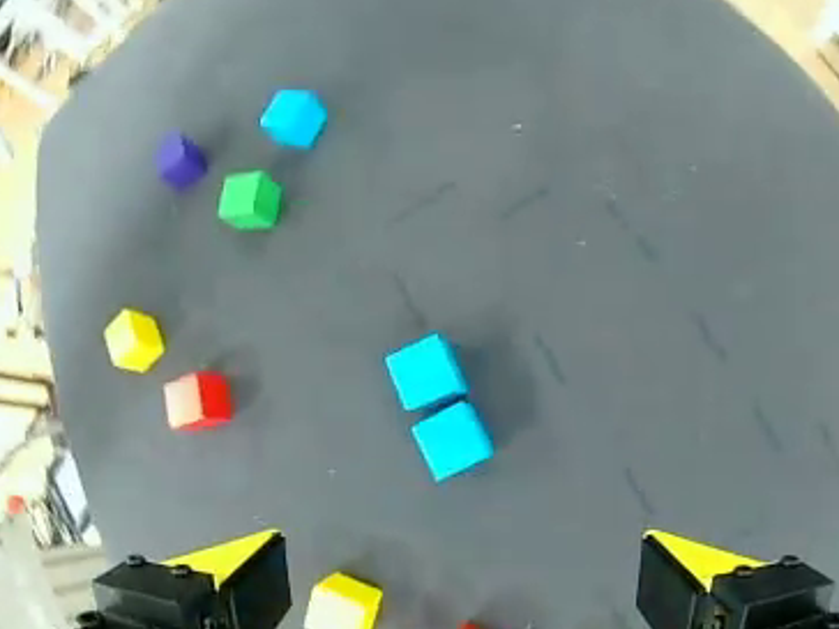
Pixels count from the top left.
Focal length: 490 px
If you traced a finger across the picture starting from its right side, would it hit the blue cube at pixel <452, 441> after the light-blue cube at pixel <293, 118>? Answer: No
Using pixel coordinates with the origin at the top-left corner, does the green cube at pixel <247, 194> have a larger x value than the blue cube at pixel <452, 441>? Answer: No
